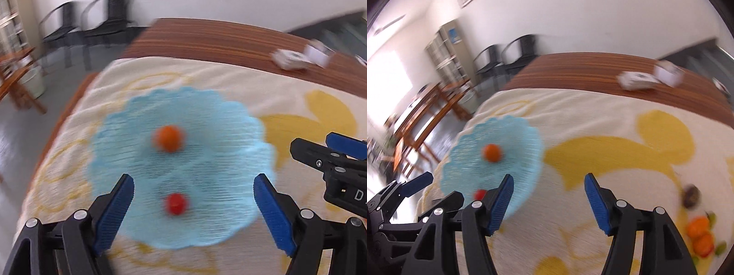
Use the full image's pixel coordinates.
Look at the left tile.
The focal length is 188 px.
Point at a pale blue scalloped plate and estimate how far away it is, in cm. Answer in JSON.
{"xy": [218, 123], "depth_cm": 26.4}
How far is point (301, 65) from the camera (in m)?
0.443
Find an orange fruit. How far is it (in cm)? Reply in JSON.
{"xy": [168, 137], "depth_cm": 23.8}
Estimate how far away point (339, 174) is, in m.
0.075
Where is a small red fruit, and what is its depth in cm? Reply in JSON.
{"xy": [177, 203], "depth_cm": 19.2}
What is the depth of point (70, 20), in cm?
175.5
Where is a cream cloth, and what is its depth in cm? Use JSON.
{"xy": [164, 272], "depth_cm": 16.0}
